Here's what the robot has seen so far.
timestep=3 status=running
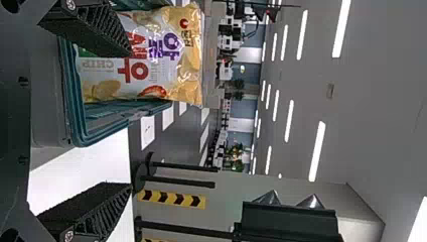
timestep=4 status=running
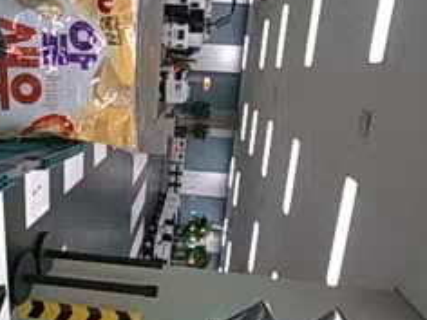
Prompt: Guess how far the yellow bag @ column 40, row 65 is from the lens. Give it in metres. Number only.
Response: 0.35

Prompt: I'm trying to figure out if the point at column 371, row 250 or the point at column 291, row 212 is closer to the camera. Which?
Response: point at column 371, row 250

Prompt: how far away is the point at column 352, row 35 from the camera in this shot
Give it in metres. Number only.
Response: 4.78

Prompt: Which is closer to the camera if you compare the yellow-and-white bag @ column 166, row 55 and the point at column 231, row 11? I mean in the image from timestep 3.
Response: yellow-and-white bag @ column 166, row 55

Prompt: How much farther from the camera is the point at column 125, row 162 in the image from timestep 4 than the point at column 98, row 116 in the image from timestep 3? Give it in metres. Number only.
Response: 5.61

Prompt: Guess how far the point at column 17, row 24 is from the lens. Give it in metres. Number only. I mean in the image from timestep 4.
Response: 0.33

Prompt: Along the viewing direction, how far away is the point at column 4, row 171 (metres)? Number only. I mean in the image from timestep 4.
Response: 0.27

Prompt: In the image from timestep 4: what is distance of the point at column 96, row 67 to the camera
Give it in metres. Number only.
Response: 0.38

